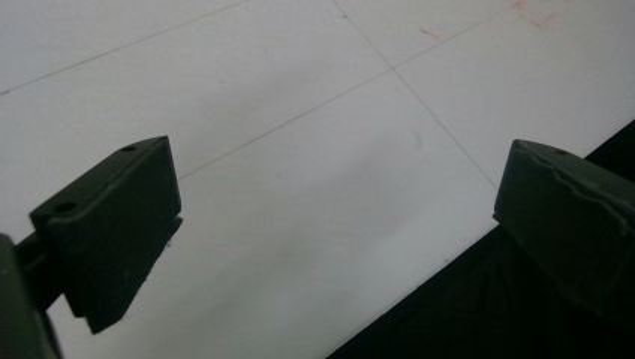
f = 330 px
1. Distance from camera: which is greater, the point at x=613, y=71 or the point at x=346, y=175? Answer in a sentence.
Of the point at x=613, y=71 and the point at x=346, y=175, the one sitting further away is the point at x=613, y=71.
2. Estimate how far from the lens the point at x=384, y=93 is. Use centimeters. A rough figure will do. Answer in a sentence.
The estimated depth of the point at x=384, y=93 from the camera is 19 cm.
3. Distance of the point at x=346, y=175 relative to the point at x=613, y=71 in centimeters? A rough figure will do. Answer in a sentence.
In the real scene, the point at x=613, y=71 and the point at x=346, y=175 are separated by 20 cm, point to point.
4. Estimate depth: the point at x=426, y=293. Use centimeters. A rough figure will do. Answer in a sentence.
Relative to the camera, the point at x=426, y=293 sits at a depth of 15 cm.
